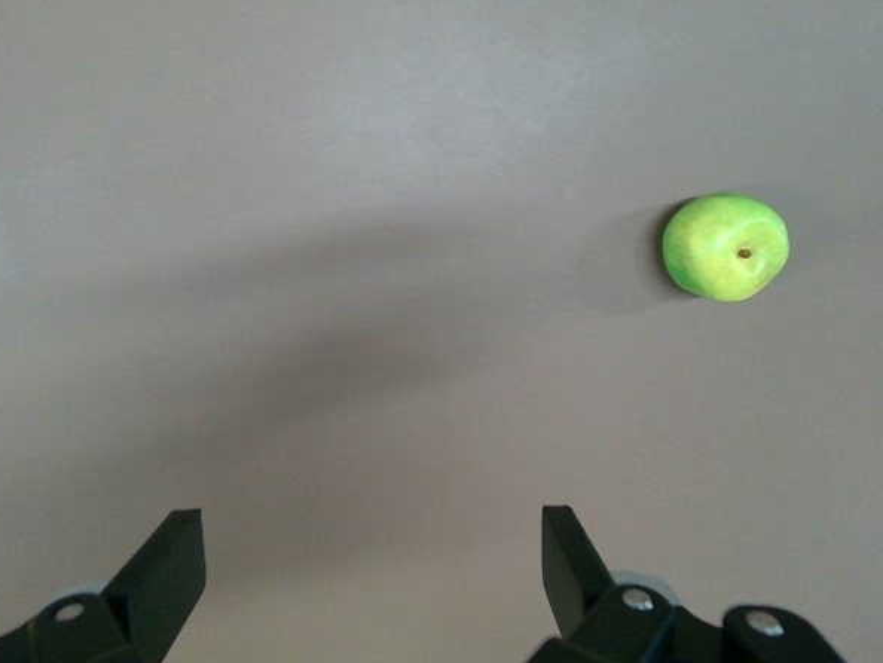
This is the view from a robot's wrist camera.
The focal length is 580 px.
> how much further forward from fingertips to the apple seen at (726,246)
A rough figure will do.
It's 252 millimeters.
> Which way should I jog the tool to line it up with the apple seen at (726,246), left or right?
Right.
> Up or down in the image to point at the apple seen at (726,246)?
Up.
